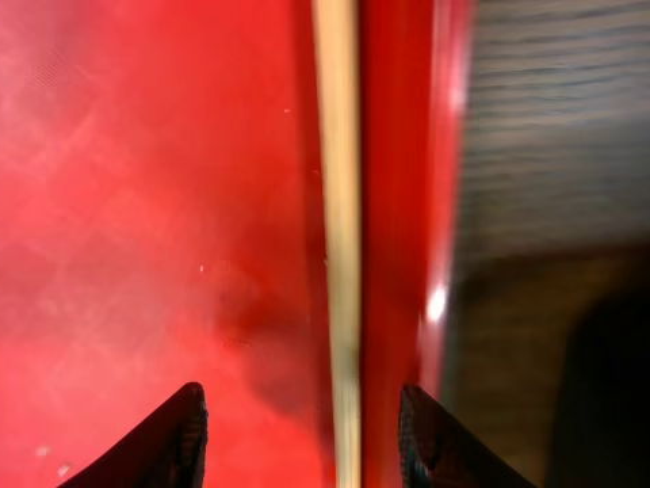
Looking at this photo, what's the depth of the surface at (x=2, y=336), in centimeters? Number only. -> 10
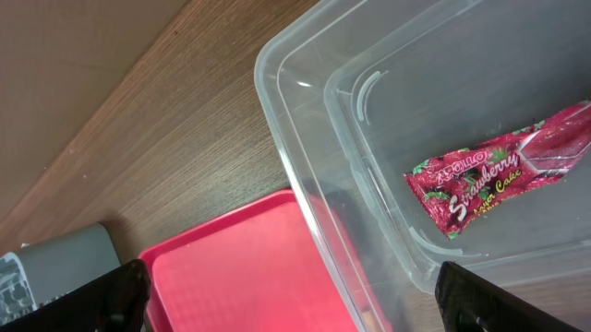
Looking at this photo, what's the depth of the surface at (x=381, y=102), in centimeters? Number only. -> 23
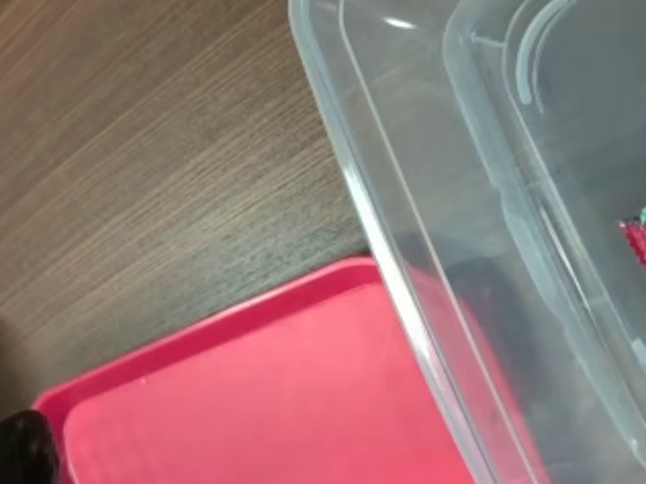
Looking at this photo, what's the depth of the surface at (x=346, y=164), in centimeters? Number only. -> 16
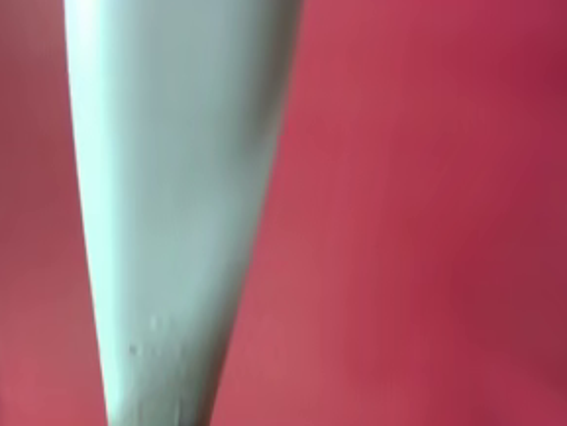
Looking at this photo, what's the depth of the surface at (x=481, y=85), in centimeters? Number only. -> 12
